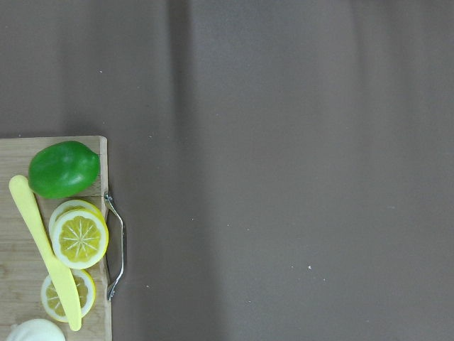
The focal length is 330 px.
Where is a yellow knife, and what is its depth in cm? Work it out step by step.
Position in the image: (60, 273)
Edges: (15, 175), (81, 324)
Span in the image = √((81 - 15)² + (324 - 175)²) = 163 px
True span ≈ 17.0 cm
Depth = focal length × true span / span in the image = 330 × 17.0 / 163 = 34.4 cm
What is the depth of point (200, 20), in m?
0.361
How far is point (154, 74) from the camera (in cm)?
36.2
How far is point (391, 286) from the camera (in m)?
0.347
